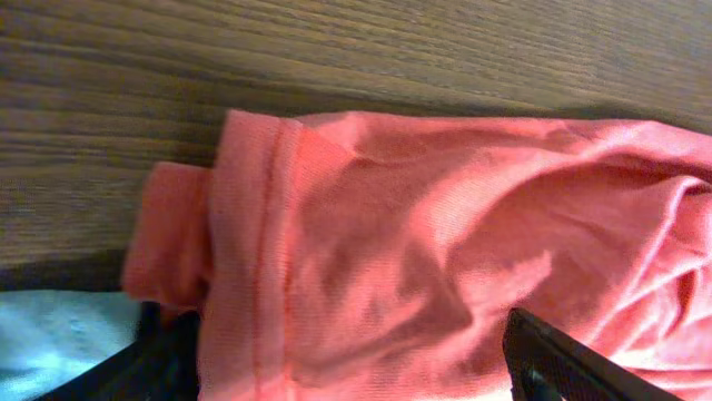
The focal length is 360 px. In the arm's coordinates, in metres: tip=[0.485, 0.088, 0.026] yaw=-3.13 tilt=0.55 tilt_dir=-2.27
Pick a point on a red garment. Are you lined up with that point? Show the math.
Red garment: at (369, 227)
Where the gripper would land: (343, 318)
Error right in the picture: about 0.010 m
Error up in the picture: about 0.025 m
Picture right, in the arm's axes = (cos(yaw), sin(yaw)) = (cos(-3.13), sin(-3.13)) = (-1.000, -0.012)
Picture up, in the arm's axes = (-sin(yaw), cos(yaw)) = (0.012, -1.000)
Move = error right * picture right + error up * picture up = 0.010 * (-1.000, -0.012) + 0.025 * (0.012, -1.000) = (-0.010, -0.025) m
Target = tip + move = (0.485, 0.088) + (-0.010, -0.025) = (0.475, 0.063) m
Distance to move = sqrt((-0.010)^2 + (-0.025)^2) = 0.027 m
Lined up (within 0.02 m)? 0.027 >= 0.02, so no
